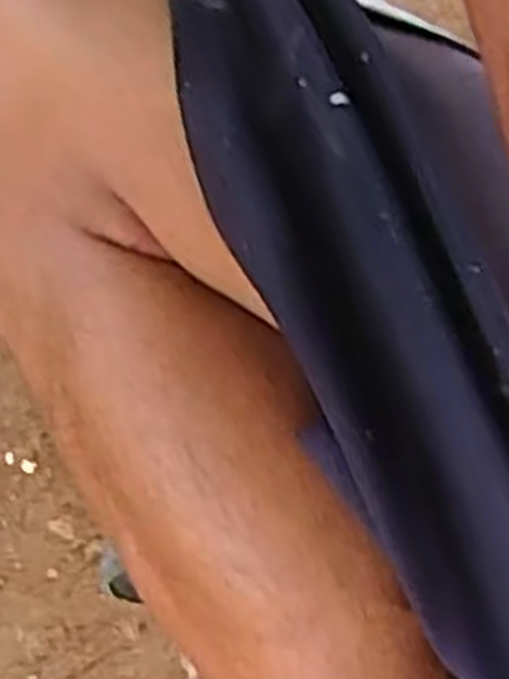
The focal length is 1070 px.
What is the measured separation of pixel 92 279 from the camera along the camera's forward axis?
0.321 meters

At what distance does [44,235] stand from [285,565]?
12.1 centimetres

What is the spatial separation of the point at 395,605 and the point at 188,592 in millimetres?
65

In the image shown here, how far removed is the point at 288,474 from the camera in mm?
319

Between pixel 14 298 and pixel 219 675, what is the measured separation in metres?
0.136

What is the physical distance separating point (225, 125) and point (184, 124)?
0.016 m

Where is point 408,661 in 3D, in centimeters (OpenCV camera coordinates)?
(4.9, 10.3, 32.9)

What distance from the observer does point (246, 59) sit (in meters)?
0.300

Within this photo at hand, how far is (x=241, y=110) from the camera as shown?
11.57 inches

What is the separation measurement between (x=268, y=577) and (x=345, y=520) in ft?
0.096

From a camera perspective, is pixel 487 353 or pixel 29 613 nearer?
pixel 487 353

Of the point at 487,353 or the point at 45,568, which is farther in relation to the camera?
the point at 45,568

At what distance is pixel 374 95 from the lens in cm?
31.3

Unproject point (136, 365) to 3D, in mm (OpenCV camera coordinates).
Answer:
(-35, 8, 320)

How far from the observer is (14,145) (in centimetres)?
31.4

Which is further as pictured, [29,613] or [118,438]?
[29,613]

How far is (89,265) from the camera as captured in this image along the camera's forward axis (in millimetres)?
322

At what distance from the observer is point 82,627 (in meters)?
0.499

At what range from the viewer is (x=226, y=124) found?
295mm

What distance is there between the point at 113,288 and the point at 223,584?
0.313ft

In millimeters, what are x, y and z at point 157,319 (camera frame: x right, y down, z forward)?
(-29, -5, 322)
